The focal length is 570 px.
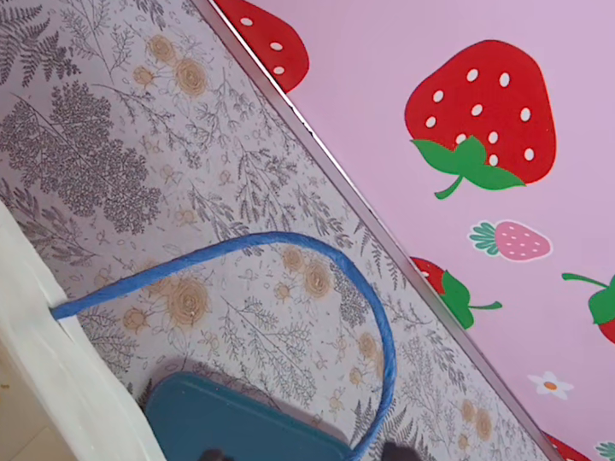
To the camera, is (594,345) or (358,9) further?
(594,345)

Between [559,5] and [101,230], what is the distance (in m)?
0.44

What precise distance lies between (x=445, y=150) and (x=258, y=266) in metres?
0.24

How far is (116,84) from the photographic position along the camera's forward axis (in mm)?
535

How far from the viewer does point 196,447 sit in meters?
0.54

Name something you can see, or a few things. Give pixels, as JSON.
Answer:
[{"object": "blue cord handle", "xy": [389, 350]}]

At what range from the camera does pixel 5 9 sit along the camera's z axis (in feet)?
1.57

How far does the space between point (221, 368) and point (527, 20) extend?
413mm

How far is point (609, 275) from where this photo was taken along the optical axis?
655mm

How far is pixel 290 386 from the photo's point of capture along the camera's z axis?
61.5cm

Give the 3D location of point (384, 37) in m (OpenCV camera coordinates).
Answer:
(0.080, -0.188, 0.574)

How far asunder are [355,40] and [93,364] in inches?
18.01

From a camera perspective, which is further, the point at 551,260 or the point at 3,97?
the point at 551,260

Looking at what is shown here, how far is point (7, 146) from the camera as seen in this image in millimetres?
467

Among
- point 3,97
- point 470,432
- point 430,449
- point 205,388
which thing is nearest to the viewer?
point 3,97

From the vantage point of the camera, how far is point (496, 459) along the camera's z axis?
814 millimetres

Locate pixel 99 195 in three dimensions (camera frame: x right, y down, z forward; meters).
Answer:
(-0.184, -0.031, 0.512)

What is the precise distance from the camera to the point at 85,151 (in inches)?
20.01
